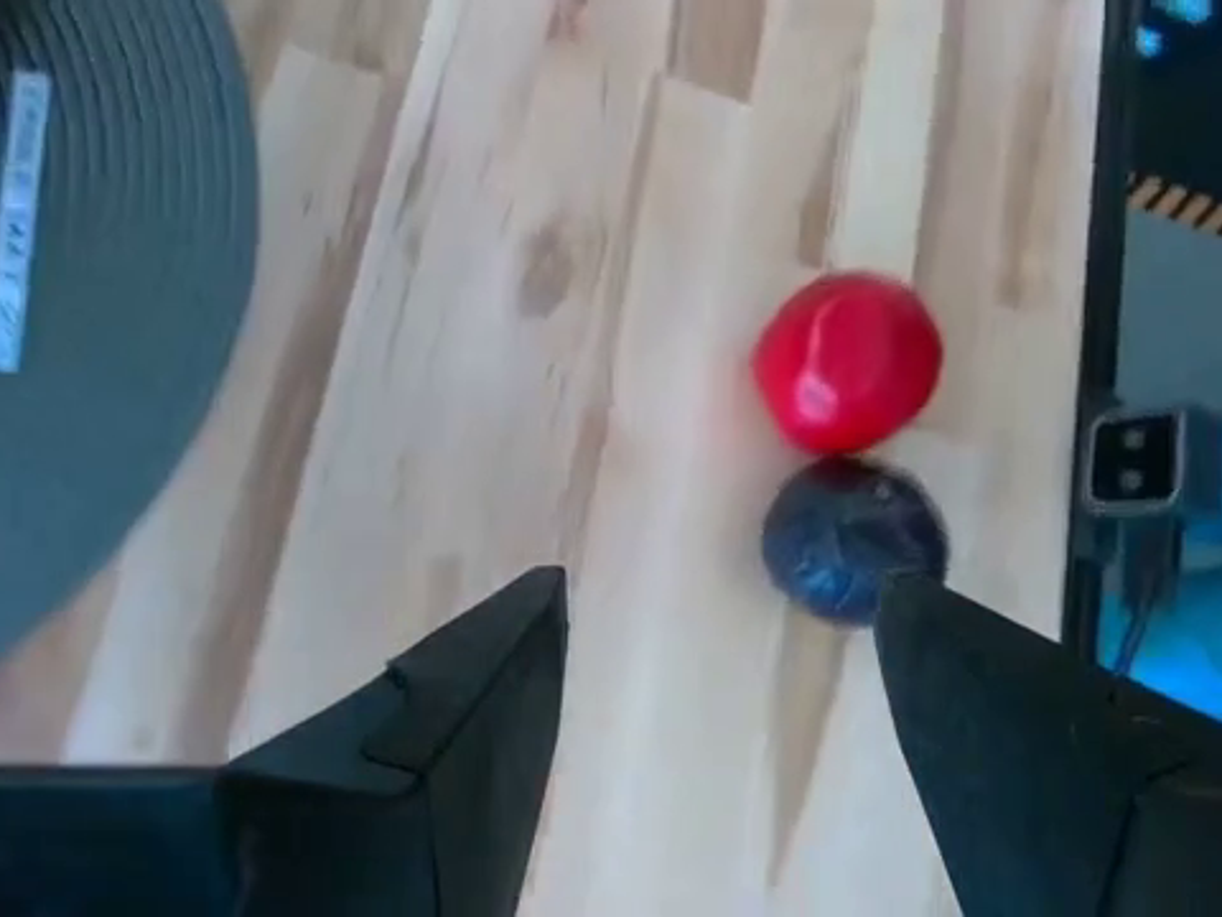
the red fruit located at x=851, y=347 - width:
6 centimeters
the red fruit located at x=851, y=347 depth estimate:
28 centimeters
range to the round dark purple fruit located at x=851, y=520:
28 centimeters
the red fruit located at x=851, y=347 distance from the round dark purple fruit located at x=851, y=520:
6 centimeters
